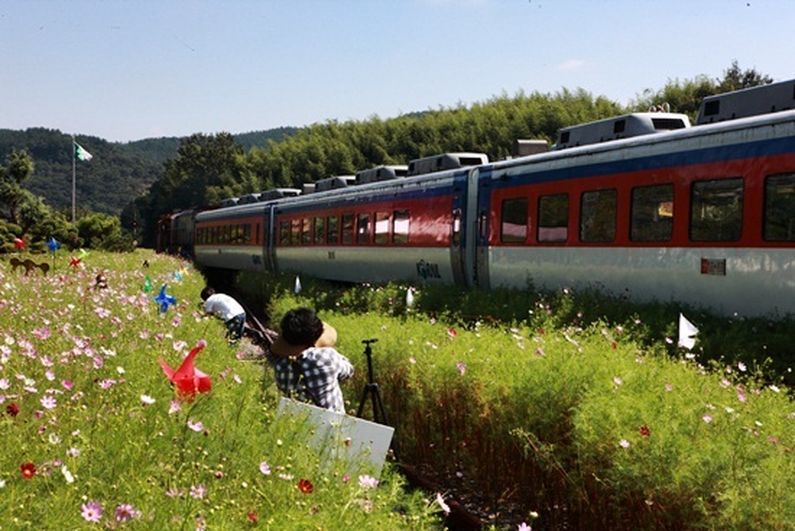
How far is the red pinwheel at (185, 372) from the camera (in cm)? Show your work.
Opposite edges: (159, 365), (206, 343)
Real size: about 26.4 cm
Apparent size = sqrt((206 - 159)^2 + (365 - 343)^2) = 52 px
Focal length: about 910 px
Distance from the camera = focal length * real size / apparent size = 910 * 26.4 / 52 = 462.0 cm
